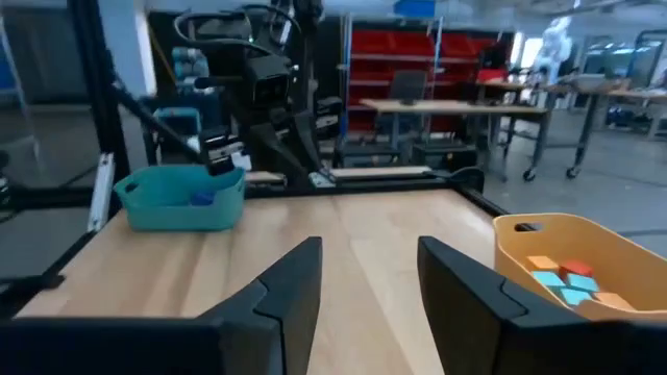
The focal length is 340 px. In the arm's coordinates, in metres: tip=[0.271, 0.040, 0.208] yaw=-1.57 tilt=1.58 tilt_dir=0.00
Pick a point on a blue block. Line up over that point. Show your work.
Blue block: at (582, 282)
Spot straight below the gripper: below the image
Error right in the image ≈ 0.288 m
Error up in the image ≈ 0.253 m
Image right, in the arm's axes = (cos(yaw), sin(yaw)) = (cos(-1.57), sin(-1.57)) = (0.001, -1.000)
Image up, in the arm's axes = (-sin(yaw), cos(yaw)) = (1.000, 0.001)
Move = error right · image right + error up · image up = 0.288 · (0.001, -1.000) + 0.253 · (1.000, 0.001) = (0.253, -0.288) m
Goal = tip + move = (0.271, 0.040) + (0.253, -0.288) = (0.524, -0.248) m
Distance to move = √(0.253² + (-0.288)²) = 0.383 m
Lined up to begin with (within 0.02 m)? 0.383 ≥ 0.02, so no
